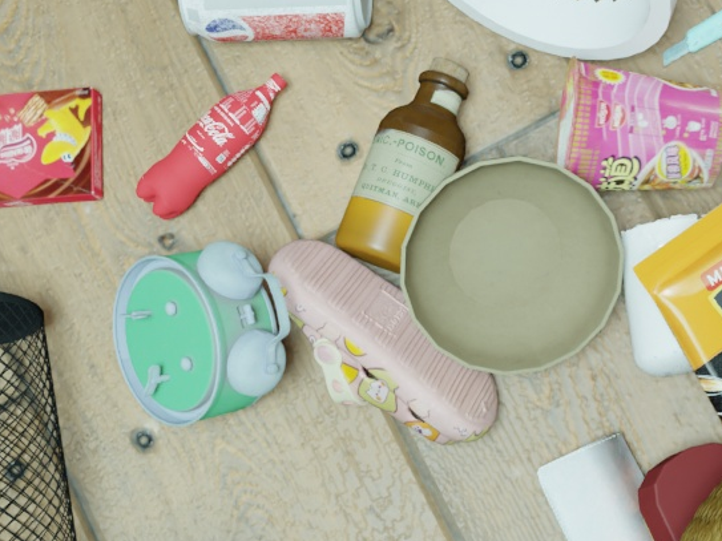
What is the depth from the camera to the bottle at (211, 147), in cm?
93.2
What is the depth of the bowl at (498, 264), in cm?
85.0
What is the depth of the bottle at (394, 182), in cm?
89.4
